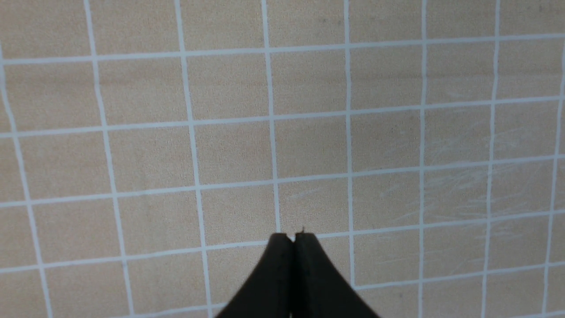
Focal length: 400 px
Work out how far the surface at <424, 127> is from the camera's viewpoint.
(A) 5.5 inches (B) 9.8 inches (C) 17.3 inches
(B)
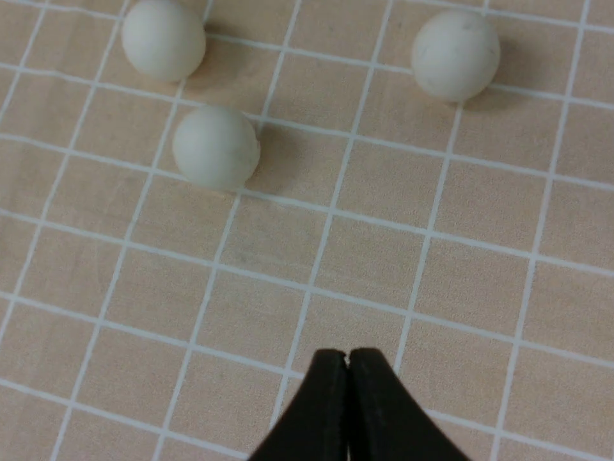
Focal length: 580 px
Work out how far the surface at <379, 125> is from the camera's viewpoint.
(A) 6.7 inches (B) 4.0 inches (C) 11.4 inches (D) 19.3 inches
(C)
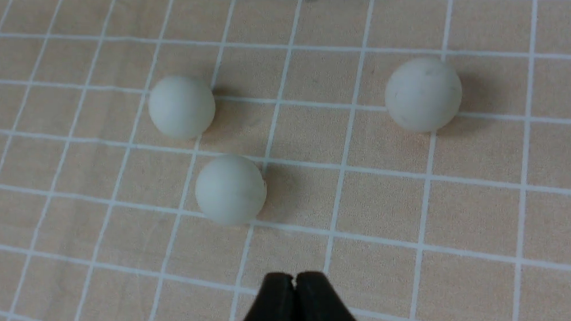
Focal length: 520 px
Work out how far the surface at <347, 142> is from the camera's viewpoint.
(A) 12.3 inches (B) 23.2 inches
(A)
